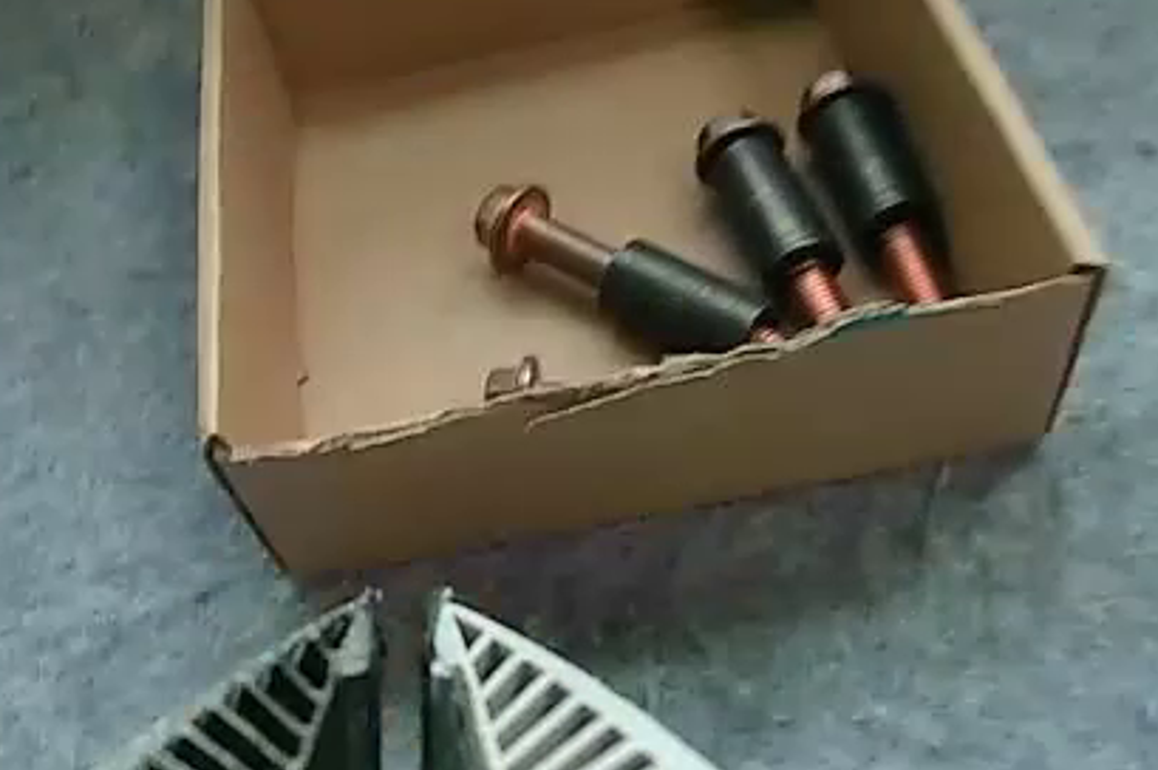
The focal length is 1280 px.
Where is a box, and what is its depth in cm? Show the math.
Pixel: (655, 448)
Edge pixels: (199, 260), (1019, 106)
Size in the image = √((1019 − 199)² + (260 − 106)²) = 834 px
Real size ≈ 15.1 cm
Distance = focal length × real size ÷ size in the image = 1280 × 15.1 ÷ 834 = 23.2 cm
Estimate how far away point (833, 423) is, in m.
0.229
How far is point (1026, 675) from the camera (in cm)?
21.7
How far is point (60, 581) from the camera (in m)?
0.272
